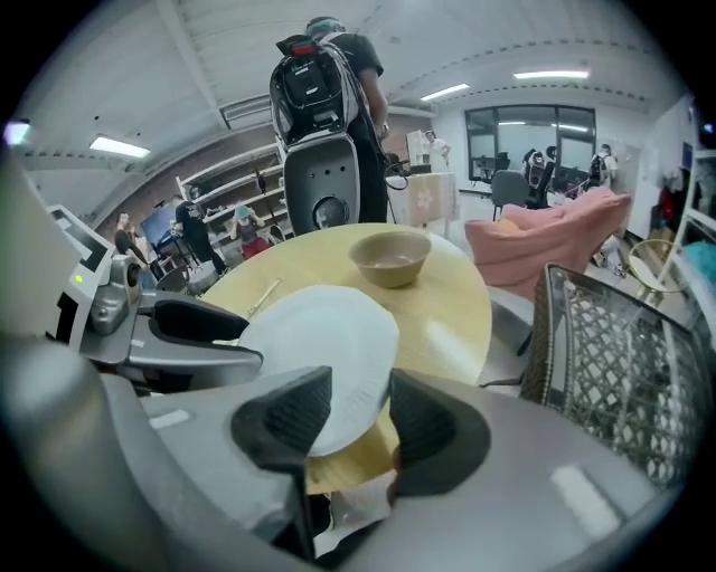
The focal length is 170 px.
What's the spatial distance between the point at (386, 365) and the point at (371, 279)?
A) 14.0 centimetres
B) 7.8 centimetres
A)

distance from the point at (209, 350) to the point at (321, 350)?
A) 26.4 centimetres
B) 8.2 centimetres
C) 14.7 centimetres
B)

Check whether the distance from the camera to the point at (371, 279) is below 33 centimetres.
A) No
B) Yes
B)

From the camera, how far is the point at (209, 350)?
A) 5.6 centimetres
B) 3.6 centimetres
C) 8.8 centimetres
C)

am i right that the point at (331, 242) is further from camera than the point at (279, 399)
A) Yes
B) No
A)

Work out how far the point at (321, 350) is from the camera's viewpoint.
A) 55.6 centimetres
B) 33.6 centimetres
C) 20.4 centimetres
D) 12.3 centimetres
D)

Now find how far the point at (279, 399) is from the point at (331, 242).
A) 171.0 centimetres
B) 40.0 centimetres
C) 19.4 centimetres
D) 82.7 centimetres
B)

